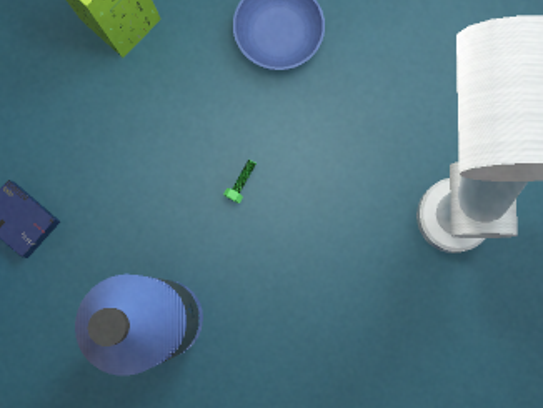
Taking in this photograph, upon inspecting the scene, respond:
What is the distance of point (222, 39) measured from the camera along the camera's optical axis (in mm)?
1058

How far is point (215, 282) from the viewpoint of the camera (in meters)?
1.03

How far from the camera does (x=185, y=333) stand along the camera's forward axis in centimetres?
87.5

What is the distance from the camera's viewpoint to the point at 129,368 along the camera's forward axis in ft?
2.55

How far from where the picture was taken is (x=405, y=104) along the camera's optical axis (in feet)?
3.42

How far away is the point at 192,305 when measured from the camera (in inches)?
36.98

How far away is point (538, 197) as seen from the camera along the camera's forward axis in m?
1.03

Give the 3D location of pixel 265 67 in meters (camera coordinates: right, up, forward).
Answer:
(-0.007, 0.160, 1.020)

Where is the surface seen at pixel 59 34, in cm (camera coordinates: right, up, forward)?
(-25.3, 20.4, 106.4)

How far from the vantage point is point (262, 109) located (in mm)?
1048

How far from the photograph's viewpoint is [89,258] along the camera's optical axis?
1034 millimetres
